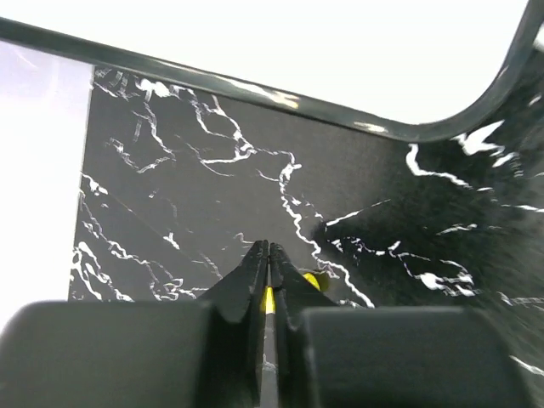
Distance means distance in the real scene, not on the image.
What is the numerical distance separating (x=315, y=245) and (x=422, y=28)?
10.4cm

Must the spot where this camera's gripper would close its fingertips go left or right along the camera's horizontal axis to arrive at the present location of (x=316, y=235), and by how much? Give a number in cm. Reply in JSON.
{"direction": "right", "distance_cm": 2.3}

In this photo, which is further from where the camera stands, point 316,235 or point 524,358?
point 316,235

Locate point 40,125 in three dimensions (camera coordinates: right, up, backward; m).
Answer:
(-0.180, 0.063, -0.254)

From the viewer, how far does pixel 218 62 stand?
0.087 m

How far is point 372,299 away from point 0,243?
0.292m

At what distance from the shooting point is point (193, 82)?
0.290ft

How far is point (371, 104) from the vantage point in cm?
8.7

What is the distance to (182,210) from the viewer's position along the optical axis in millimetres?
218

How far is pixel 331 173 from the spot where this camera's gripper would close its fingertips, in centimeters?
4.5

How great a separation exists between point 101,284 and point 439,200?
28.1 cm

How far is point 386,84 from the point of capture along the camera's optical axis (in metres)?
0.086

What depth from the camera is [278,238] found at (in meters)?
0.175

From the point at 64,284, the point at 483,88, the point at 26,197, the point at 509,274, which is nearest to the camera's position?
the point at 483,88

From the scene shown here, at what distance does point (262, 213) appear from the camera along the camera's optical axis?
18.0 cm

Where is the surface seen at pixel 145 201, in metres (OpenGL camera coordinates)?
(-0.093, 0.004, -0.240)

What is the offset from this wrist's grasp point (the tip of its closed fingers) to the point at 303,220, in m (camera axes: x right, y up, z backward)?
(0.017, 0.013, -0.016)

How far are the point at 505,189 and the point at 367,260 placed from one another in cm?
5.9

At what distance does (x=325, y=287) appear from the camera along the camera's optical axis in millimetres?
162

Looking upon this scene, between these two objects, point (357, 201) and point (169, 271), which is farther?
point (169, 271)

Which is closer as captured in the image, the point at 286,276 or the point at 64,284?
the point at 286,276

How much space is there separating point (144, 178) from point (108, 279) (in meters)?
0.107

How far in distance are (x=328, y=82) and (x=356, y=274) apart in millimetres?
94

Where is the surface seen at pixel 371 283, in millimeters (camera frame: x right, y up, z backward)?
(44, -34, -148)

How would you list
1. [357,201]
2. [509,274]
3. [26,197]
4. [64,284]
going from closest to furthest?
[509,274], [357,201], [26,197], [64,284]

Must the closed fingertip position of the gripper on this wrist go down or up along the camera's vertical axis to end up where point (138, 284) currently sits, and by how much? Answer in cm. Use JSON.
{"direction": "down", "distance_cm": 4.1}

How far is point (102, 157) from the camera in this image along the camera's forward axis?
0.270 m
